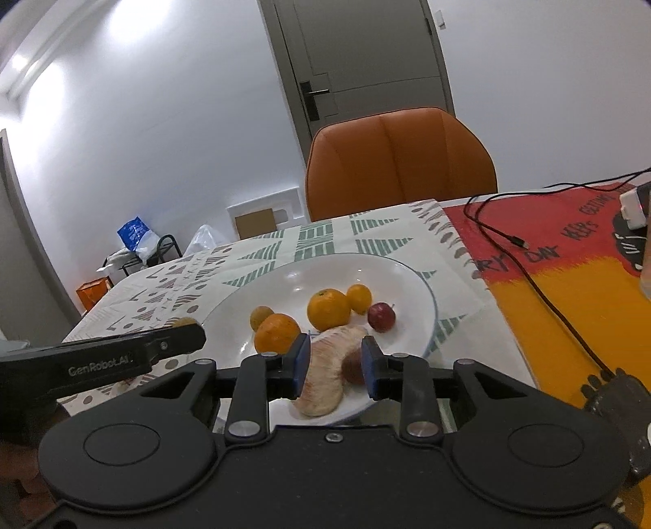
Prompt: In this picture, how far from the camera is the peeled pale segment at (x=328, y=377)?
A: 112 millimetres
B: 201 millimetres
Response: B

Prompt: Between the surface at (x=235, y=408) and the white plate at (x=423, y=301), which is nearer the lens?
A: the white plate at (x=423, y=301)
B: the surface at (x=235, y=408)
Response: B

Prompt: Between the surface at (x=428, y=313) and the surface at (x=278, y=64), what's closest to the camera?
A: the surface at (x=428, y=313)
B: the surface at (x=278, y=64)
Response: A

